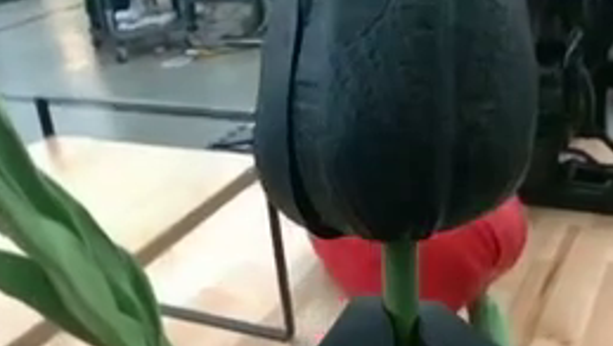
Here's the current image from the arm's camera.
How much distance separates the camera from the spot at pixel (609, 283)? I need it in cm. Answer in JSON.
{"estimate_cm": 61.2}
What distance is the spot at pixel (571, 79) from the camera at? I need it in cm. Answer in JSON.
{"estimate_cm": 68.2}
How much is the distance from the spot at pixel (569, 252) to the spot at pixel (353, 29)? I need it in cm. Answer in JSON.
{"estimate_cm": 61.9}
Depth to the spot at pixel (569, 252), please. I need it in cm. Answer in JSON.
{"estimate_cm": 65.9}
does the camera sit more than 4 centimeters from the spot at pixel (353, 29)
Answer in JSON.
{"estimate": true}
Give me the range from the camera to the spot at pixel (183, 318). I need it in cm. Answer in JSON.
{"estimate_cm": 63.1}
